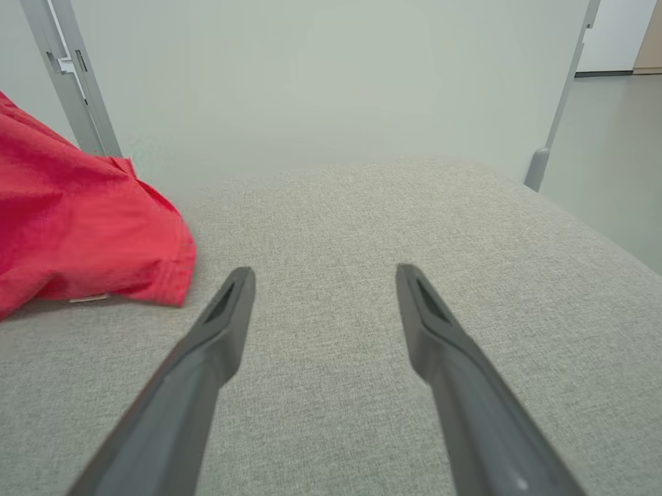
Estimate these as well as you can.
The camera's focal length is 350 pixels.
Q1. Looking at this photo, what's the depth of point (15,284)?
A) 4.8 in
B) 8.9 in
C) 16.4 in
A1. B)

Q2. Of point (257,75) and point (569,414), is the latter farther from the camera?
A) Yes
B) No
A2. B)

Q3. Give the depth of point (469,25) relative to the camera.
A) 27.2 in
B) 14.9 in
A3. A)

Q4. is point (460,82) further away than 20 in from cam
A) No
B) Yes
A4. B)

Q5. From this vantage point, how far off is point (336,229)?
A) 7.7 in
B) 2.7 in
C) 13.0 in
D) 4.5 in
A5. C)

